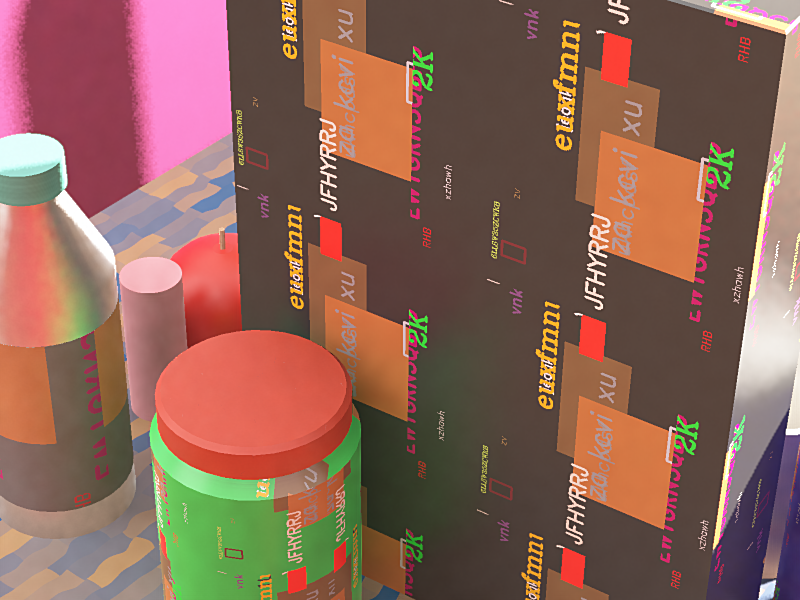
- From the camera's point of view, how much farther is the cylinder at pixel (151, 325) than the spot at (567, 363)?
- 16.7 centimeters.
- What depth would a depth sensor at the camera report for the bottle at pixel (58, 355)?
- 74.2 centimeters.
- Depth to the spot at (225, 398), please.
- 68.5 centimeters.
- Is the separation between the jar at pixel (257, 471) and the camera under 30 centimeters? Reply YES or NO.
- NO.
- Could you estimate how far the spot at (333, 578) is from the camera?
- 71.1 centimeters.
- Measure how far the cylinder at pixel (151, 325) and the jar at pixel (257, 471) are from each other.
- 17.4 centimeters.
